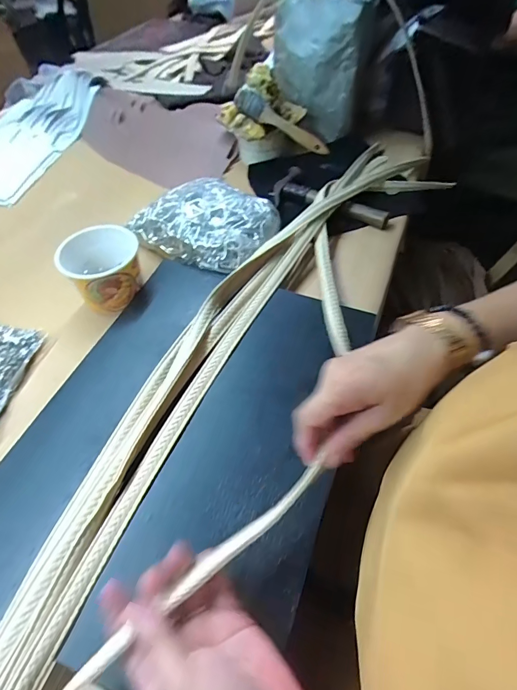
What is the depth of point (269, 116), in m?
0.610
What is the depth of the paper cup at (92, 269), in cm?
48.3
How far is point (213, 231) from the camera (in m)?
0.529
